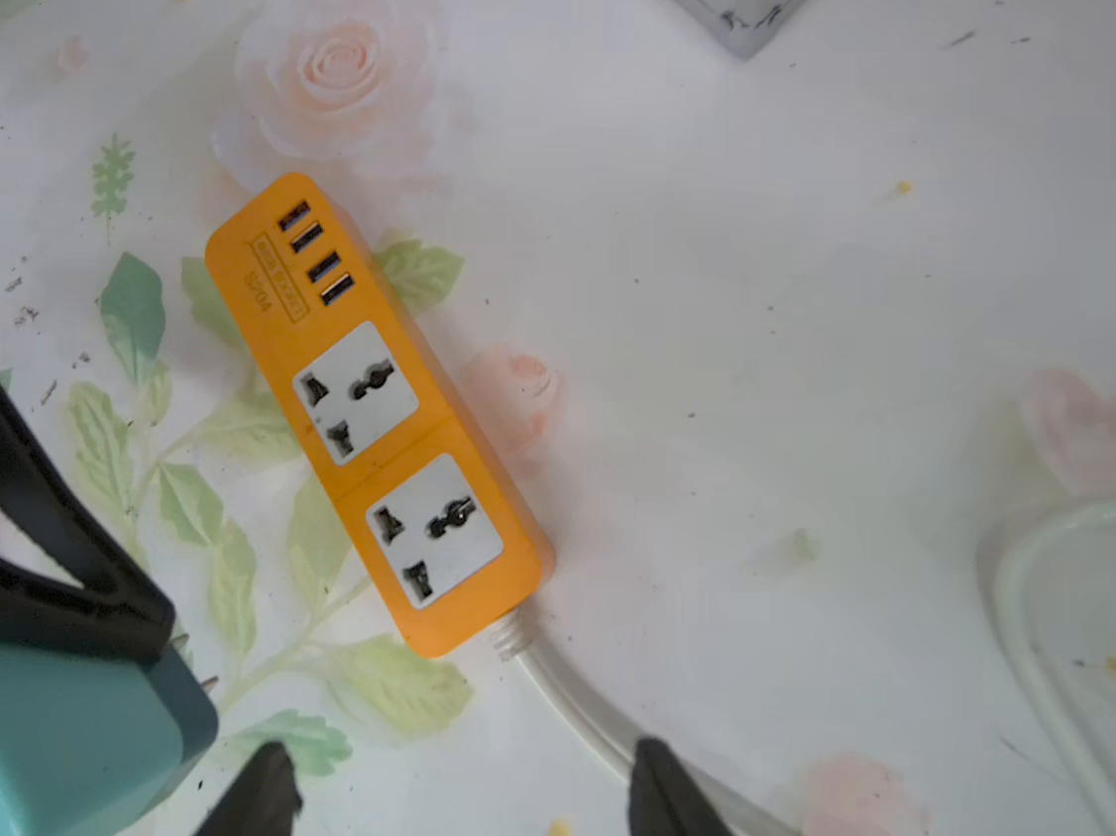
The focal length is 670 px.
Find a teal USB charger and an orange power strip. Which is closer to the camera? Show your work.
Teal USB charger: pixel (40, 778), depth ≈ 10.7 cm
Orange power strip: pixel (380, 426), depth ≈ 21.6 cm
Compare the depths: 10.7 < 21.6
Closer to the camera: teal USB charger
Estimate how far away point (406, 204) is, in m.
0.261
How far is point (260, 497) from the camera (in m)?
0.256
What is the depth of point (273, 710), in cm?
24.3
